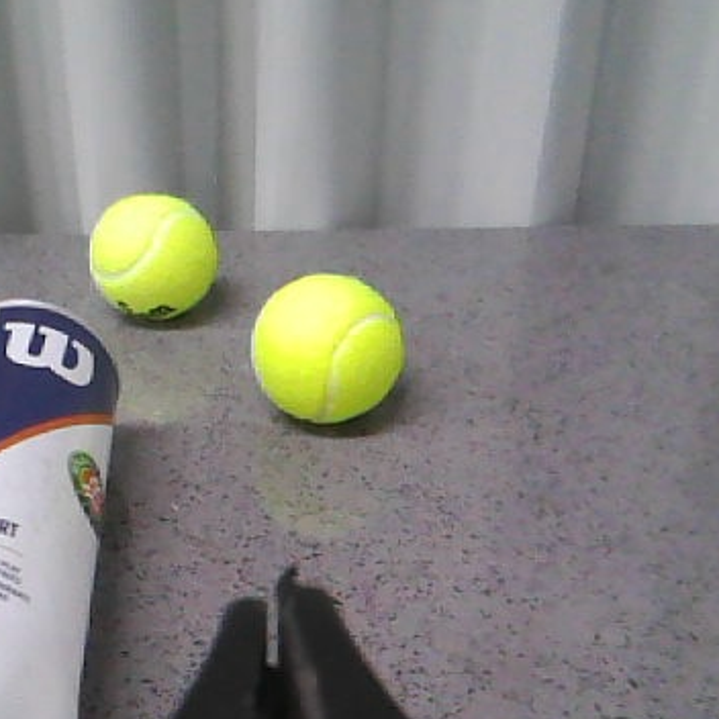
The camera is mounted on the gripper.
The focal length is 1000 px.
[request] How far sideways must you move the gripper to be aligned with the ball near [329, 336], in cm? A rough figure will do.
[reply] right 2
